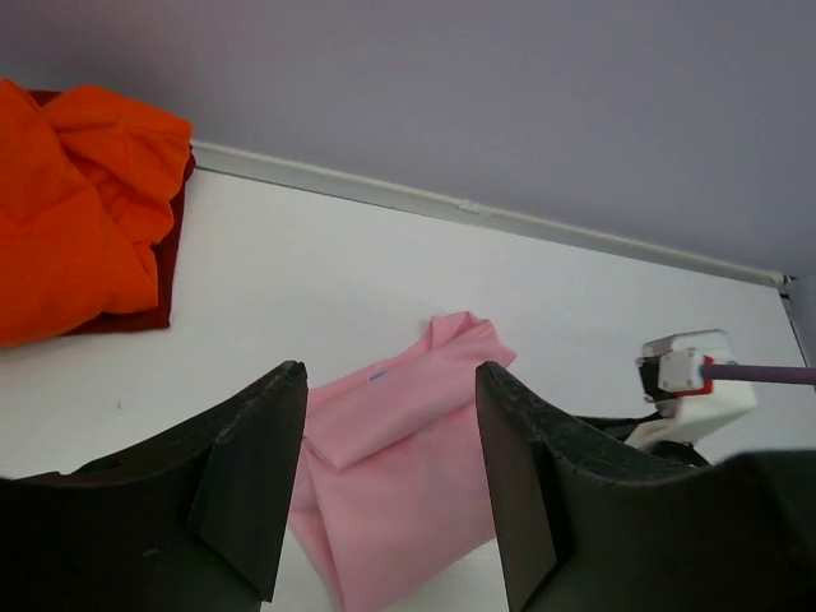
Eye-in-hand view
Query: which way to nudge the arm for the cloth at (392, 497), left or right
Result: left
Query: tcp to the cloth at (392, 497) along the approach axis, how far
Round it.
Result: 6 centimetres
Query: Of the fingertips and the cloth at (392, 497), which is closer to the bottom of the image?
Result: the cloth at (392, 497)
